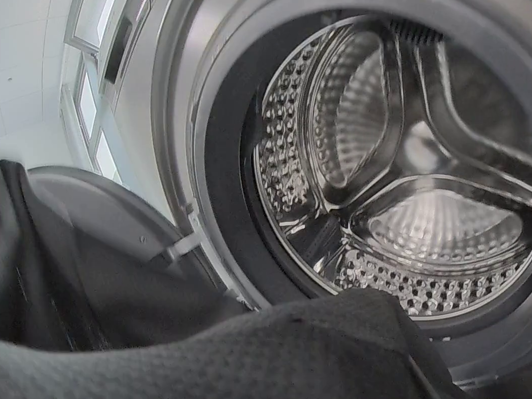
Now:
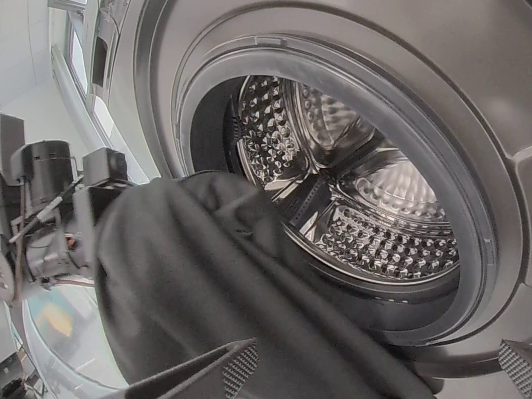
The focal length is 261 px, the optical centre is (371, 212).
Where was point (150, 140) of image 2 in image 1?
[156, 136]
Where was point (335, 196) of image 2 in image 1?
[346, 239]
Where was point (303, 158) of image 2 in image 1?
[313, 197]
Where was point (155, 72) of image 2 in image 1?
[183, 45]
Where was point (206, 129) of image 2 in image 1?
[226, 116]
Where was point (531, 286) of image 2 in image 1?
out of view
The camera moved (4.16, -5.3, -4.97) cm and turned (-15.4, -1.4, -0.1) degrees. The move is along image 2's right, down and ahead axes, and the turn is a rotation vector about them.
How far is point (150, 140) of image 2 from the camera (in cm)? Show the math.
In image 1: (156, 136)
Lens distortion: too large to triangulate
Depth by eye ≈ 24.9 cm
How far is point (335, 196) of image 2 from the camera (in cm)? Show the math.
In image 1: (346, 239)
Lens distortion: small
Without the rotation = (346, 239) rotated by (15.4, 1.4, 0.1) degrees = (352, 168)
Disparity in y = 168 - 196 = -28 px
Pixels from centre = 168 - 212 = -44 px
Depth = (focal length × move down - pixels from centre × move ahead) / disparity = (261 × (-5.3) - (-44) × (-4.97)) / (-28) = (-1383.3 - 218.68) / (-28) = -1601.98 / (-28) = 57.2 cm
